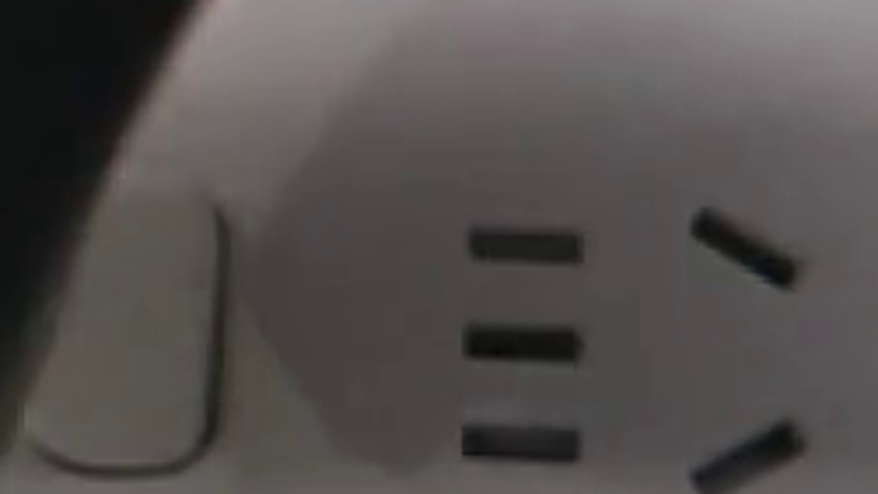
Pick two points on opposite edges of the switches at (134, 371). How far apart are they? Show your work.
True size ≈ 1.8 cm
Edge pixels: (101, 473), (193, 197)
Size in the image = √((193 − 101)² + (473 − 197)²) = 291 px
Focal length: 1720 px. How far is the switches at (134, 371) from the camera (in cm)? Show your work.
Depth = focal length × true size ÷ size in the image = 1720 × 1.8 ÷ 291 = 10.6 cm
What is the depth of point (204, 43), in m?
0.11
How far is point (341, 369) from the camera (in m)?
0.10
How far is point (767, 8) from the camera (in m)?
0.11
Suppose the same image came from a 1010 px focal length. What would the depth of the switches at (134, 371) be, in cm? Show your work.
Depth = focal length × true size ÷ size in the image = 1010 × 1.8 ÷ 291 = 6.2 cm
